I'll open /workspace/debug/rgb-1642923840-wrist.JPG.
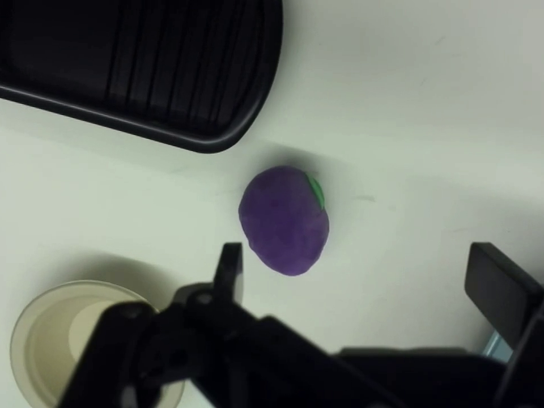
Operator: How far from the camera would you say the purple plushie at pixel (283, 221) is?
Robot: 0.299 metres
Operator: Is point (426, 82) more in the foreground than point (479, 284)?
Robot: no
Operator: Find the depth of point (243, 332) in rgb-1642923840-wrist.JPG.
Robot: 0.094 metres
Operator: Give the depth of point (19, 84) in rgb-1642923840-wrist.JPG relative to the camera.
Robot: 0.330 metres
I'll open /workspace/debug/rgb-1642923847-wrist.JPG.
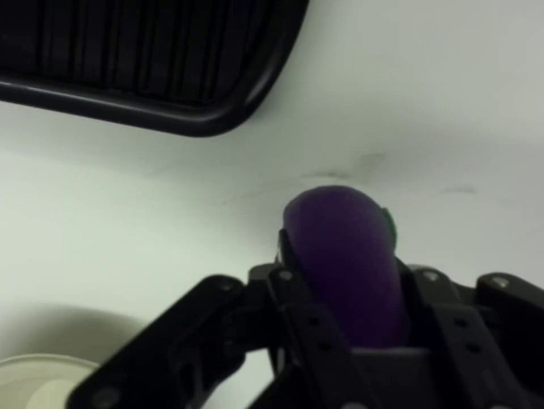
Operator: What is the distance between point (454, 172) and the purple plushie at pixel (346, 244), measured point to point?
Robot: 0.108 metres
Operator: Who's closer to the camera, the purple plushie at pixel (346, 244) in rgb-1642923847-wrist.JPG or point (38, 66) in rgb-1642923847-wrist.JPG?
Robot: the purple plushie at pixel (346, 244) in rgb-1642923847-wrist.JPG
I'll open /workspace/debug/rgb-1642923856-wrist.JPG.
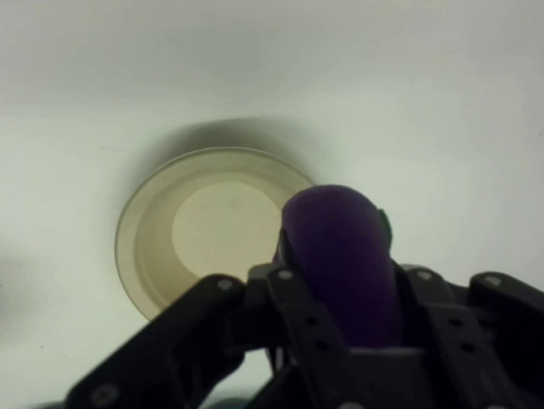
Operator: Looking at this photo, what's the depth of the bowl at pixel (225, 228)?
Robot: 0.319 metres
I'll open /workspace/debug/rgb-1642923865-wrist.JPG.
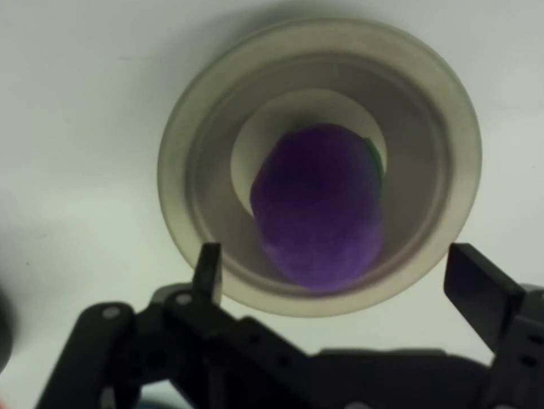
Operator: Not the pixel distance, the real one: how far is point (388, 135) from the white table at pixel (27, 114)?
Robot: 0.195 metres
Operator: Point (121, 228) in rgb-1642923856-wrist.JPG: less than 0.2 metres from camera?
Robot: no
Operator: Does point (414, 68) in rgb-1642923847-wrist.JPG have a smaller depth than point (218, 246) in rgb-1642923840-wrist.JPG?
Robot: yes
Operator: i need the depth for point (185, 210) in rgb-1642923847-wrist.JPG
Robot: 0.232 metres
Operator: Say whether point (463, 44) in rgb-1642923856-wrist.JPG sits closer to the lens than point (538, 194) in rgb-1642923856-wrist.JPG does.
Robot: yes
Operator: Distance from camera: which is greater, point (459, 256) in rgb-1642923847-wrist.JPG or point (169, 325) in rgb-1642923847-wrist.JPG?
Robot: point (459, 256) in rgb-1642923847-wrist.JPG
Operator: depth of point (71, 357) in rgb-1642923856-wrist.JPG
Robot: 0.356 metres
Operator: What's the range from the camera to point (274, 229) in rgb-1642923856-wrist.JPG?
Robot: 0.323 metres
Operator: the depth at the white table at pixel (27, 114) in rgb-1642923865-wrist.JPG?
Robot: 0.219 metres
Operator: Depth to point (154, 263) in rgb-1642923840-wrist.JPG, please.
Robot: 0.380 metres
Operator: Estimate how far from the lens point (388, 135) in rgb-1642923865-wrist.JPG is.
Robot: 0.228 metres
